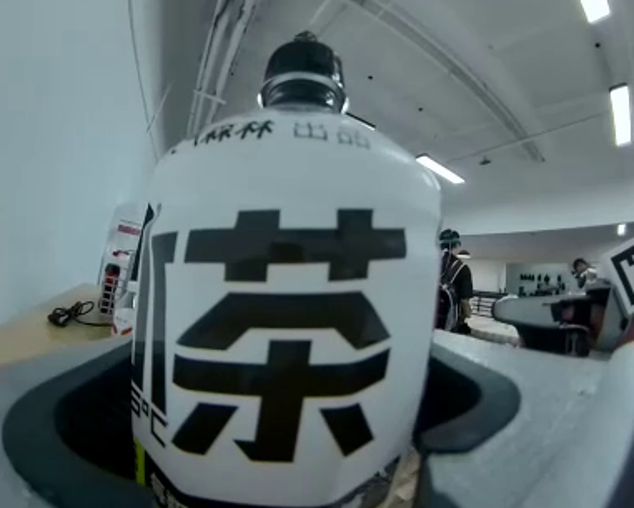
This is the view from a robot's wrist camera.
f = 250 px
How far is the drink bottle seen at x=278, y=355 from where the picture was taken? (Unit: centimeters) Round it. Roughly 7 cm.
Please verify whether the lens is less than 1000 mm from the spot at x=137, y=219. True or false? False.
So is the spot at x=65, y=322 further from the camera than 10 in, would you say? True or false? True.
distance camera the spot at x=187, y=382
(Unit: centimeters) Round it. Roughly 7 cm.
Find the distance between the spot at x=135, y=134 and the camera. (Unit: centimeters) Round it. Roughly 160 cm.
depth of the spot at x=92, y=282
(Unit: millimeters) Roughly 1464 mm.
